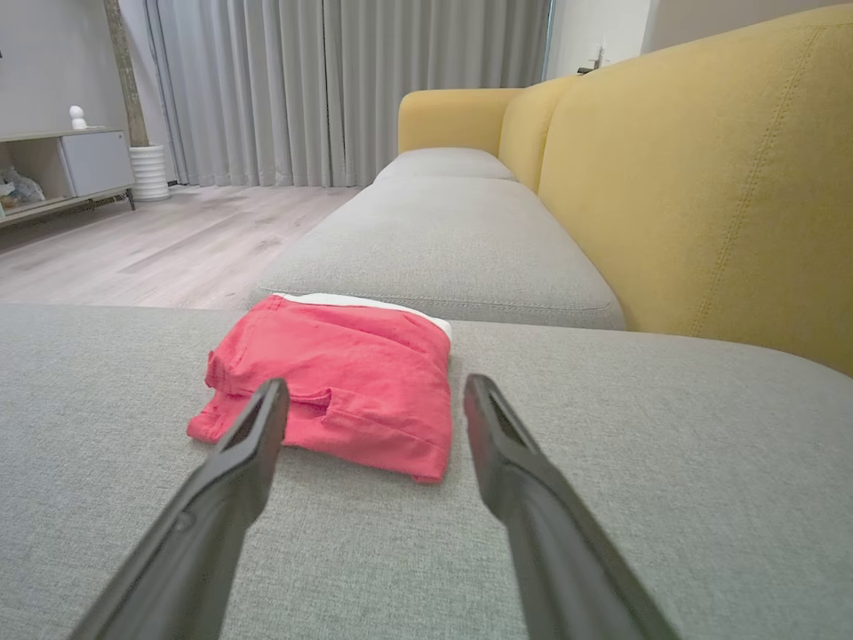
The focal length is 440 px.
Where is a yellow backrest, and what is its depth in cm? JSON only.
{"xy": [738, 179], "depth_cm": 46.6}
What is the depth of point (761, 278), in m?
0.484
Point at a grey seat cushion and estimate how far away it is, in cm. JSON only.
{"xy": [450, 247], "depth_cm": 69.5}
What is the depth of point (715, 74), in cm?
51.9
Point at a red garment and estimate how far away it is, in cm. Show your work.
Location: (359, 356)
Edges: (209, 357), (449, 403)
Span in the image = sqrt((449 - 209)^2 + (403 - 357)^2) = 244 px
Actual span ≈ 14.7 cm
Depth = focal length * actual span / span in the image = 440 * 14.7 / 244 = 26.5 cm
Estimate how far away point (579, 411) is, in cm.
29.3
